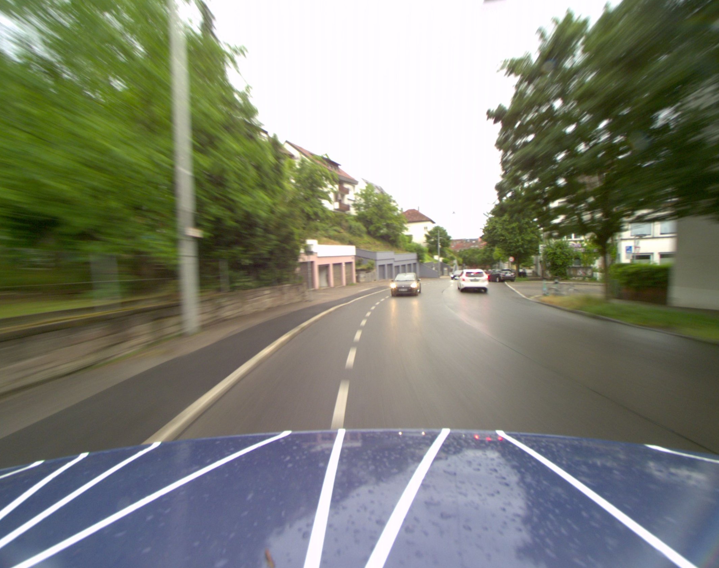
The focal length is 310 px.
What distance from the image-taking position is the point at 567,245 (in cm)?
3302

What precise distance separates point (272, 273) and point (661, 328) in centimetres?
1265

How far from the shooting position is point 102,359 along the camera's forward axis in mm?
4873

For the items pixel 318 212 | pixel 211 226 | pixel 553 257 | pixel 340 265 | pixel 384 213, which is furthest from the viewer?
pixel 384 213

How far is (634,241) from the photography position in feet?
101

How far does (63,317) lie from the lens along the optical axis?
5713 millimetres

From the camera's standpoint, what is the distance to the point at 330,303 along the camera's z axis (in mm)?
16119

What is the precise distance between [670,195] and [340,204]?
42.2m

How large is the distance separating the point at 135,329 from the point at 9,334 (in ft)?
5.81

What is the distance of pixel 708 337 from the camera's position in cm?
746

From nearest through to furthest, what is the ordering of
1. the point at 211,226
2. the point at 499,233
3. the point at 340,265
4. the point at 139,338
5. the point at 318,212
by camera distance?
the point at 139,338
the point at 211,226
the point at 318,212
the point at 340,265
the point at 499,233

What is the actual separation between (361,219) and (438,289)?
90.4 ft

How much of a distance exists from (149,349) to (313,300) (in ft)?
42.1

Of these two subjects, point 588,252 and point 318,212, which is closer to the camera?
point 318,212

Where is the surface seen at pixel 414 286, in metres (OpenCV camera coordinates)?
(3.43, 0.16, 20.03)

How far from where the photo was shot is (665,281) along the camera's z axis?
13.8 m

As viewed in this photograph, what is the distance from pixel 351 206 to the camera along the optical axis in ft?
165

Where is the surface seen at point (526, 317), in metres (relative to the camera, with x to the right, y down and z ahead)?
(5.85, 1.16, 11.34)

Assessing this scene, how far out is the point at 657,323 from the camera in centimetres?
934

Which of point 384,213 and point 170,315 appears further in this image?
point 384,213

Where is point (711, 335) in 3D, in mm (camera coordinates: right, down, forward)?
(8044, 1167, 7611)

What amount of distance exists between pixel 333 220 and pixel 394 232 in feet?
46.6

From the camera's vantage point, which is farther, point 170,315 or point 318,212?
point 318,212
